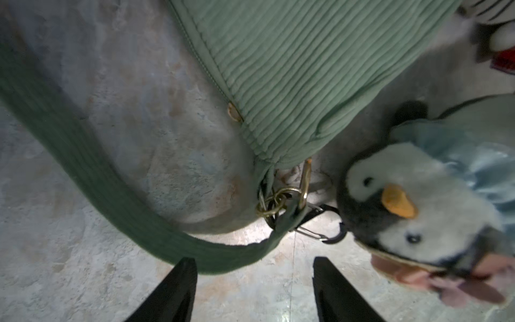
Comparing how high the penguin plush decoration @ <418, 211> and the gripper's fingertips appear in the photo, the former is higher.
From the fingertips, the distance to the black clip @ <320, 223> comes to 0.064 metres.
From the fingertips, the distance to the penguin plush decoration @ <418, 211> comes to 0.082 metres.
